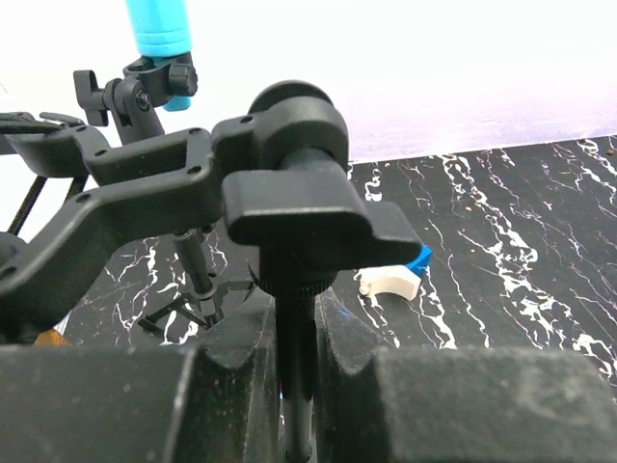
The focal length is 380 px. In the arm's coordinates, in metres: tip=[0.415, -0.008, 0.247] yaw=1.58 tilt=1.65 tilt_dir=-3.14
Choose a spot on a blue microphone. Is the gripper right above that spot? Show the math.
Blue microphone: pixel (159, 21)
Going straight down, the gripper lands at: (312, 450)
Gap right in the image ≈ -0.073 m
Gap up in the image ≈ 0.133 m
Image right, in the arm's axes = (cos(yaw), sin(yaw)) = (cos(1.58), sin(1.58)) = (-0.009, 1.000)
Image up, in the arm's axes = (-sin(yaw), cos(yaw)) = (-1.000, -0.009)
Move = gap right × image right + gap up × image up = -0.073 × (-0.009, 1.000) + 0.133 × (-1.000, -0.009) = (-0.132, -0.074) m
Goal = tip + move = (0.415, -0.008) + (-0.132, -0.074) = (0.283, -0.082) m
Distance to move = √((-0.132)² + (-0.074)²) = 0.151 m
Lined up (within 0.02 m)? 0.151 ≥ 0.02, so no
